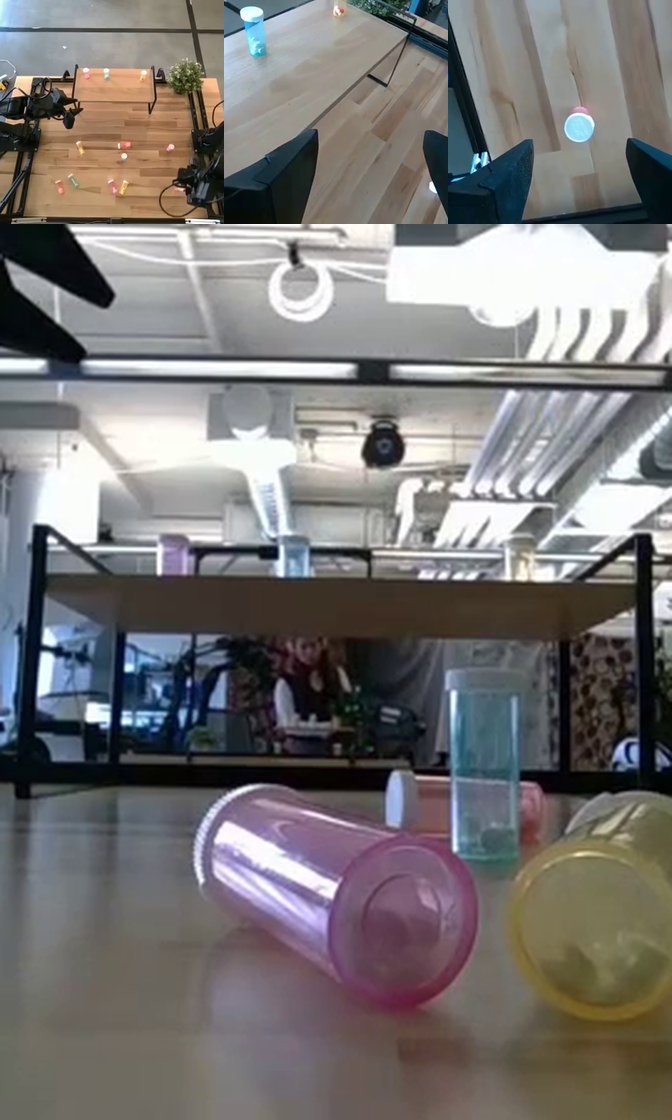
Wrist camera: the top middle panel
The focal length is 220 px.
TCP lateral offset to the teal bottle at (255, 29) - left 14.0 centimeters
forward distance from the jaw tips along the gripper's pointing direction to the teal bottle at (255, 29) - 20.4 centimeters
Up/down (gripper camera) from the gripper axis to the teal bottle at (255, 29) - up
